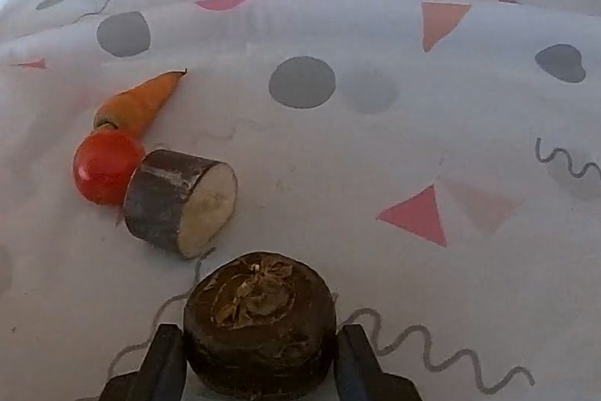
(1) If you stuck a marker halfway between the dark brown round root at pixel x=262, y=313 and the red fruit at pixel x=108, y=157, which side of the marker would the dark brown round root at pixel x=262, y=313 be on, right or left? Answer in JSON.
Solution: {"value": "right"}
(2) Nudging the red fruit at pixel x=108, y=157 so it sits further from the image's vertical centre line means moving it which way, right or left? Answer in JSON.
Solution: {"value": "left"}
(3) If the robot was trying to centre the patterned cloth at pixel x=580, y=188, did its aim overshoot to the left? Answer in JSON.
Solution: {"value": "yes"}
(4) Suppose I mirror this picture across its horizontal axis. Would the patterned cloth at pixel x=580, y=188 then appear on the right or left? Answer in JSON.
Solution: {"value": "right"}
